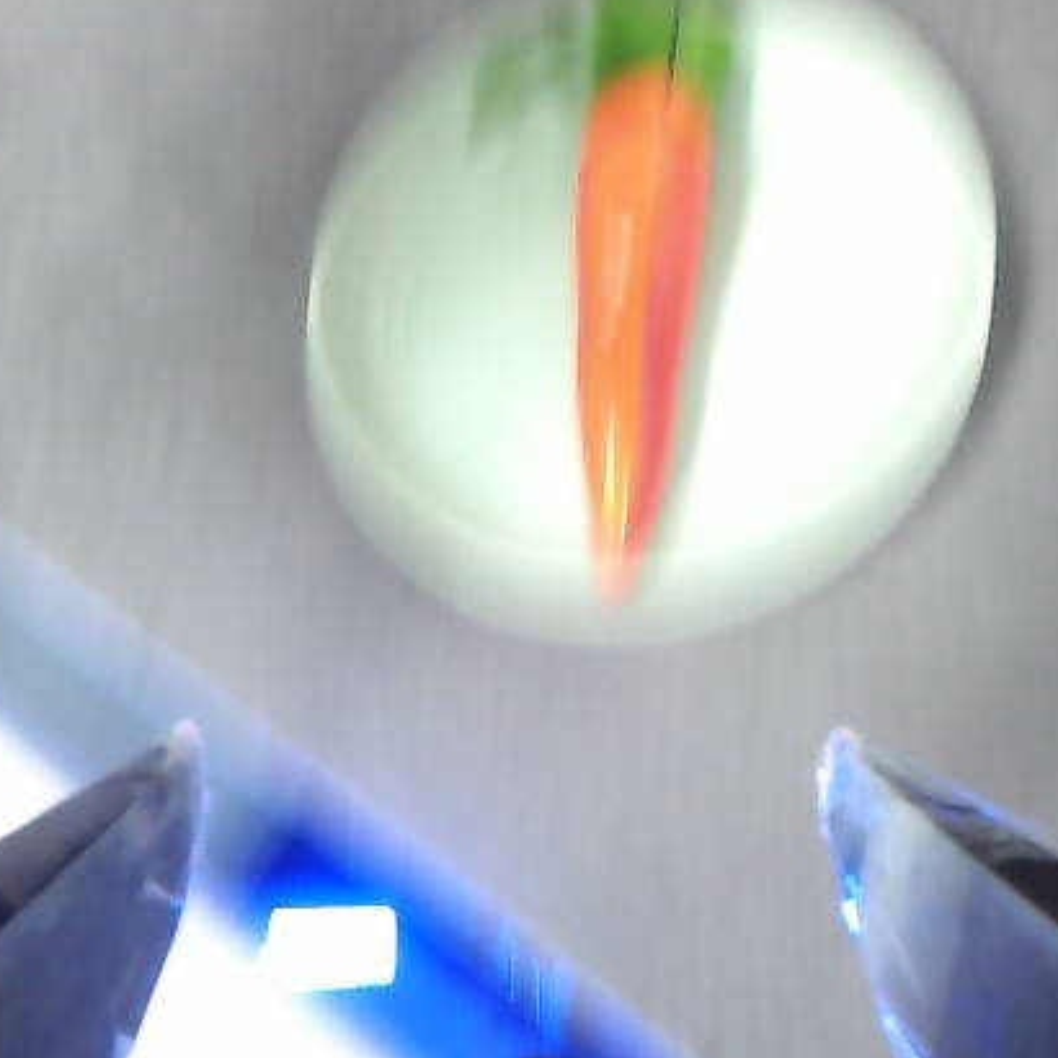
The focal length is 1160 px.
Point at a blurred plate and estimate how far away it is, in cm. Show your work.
Pixel: (808, 390)
Edges: (310, 296), (989, 296)
Apparent size = 989 - 310 = 679 px
True size ~ 21.0 cm
Distance from the camera = focal length * true size / apparent size = 1160 * 21.0 / 679 = 35.9 cm
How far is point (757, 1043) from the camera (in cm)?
31.0
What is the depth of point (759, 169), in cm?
35.6
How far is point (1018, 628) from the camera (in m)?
0.311
